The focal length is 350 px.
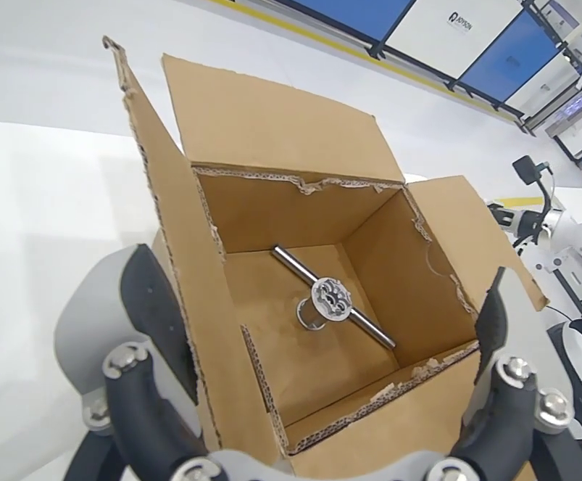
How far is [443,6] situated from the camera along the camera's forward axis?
9.012ft

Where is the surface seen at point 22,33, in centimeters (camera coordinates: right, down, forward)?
(-94.7, -72.5, 126.7)

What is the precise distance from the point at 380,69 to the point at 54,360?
3.16m

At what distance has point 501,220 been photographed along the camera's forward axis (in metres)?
0.60

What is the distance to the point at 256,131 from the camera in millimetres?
351

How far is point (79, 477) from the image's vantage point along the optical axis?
75mm

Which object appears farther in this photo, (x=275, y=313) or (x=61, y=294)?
(x=275, y=313)

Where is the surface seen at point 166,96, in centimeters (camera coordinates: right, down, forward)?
(-50.7, -58.8, 147.0)

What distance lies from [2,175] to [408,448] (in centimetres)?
47.2

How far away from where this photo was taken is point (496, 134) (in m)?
3.82

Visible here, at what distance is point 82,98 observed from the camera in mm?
1251

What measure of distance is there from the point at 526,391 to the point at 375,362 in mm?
430

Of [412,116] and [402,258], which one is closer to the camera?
[402,258]

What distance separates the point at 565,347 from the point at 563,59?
389.8 cm

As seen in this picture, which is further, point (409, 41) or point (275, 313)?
point (409, 41)

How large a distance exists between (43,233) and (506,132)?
16.147ft

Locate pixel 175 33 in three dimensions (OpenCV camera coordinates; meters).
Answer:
(-0.556, -1.000, 1.730)

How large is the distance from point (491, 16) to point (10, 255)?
3.92 meters

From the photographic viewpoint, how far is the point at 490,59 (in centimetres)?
342.5

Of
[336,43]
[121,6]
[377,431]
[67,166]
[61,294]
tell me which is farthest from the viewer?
[336,43]

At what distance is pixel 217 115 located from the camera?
1.087 feet

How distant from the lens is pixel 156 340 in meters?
0.10

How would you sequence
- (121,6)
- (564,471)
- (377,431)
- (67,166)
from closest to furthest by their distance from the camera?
(564,471) < (377,431) < (67,166) < (121,6)
